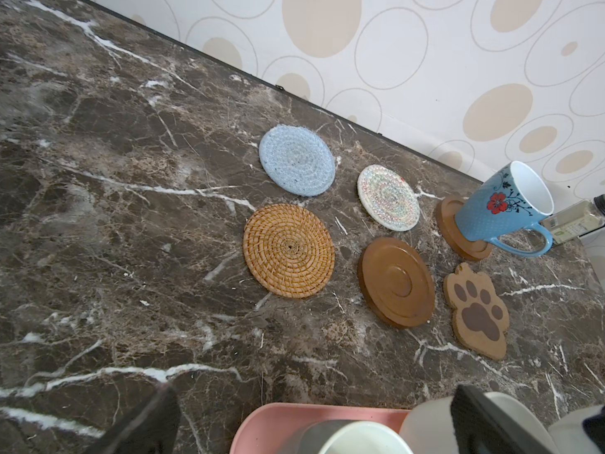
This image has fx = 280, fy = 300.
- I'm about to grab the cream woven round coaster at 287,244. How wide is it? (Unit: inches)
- The cream woven round coaster at 287,244: about 4.1 inches.
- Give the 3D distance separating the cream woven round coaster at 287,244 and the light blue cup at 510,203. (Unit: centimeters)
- Around 29.7 centimeters.
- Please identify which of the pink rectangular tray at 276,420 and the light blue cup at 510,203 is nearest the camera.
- Looks like the pink rectangular tray.
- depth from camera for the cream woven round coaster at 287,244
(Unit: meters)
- Maybe 0.306 meters.
